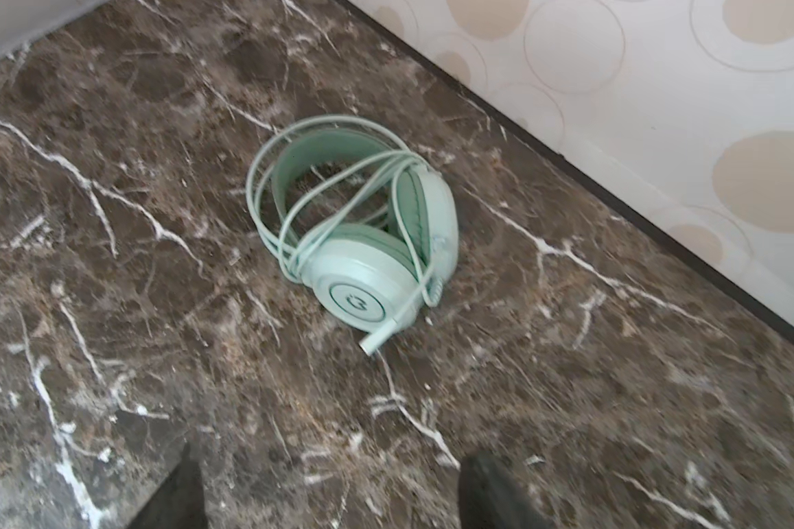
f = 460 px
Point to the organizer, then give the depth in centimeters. Not in view.
Is the gripper to the left of the mint-green headphones at (362, 243) in the image? Return a boolean. True
